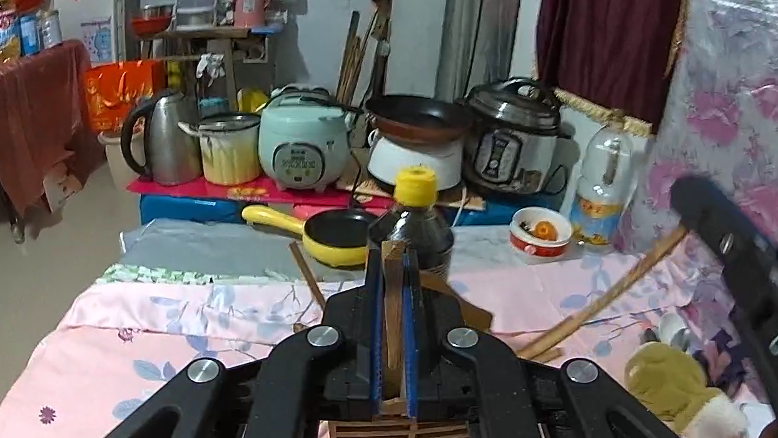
Question: How much is the width of the yellow cap at (416, 181) in cm? Just the number.
Answer: 3.3

Question: Between the small yellow pan and the yellow cap at (416, 181), which is nearer the lens?
Answer: yellow cap

Question: How far is the pink floral cloth at (121, 339) to the yellow cap at (416, 181) in cm? Just the number.
Answer: 43.9

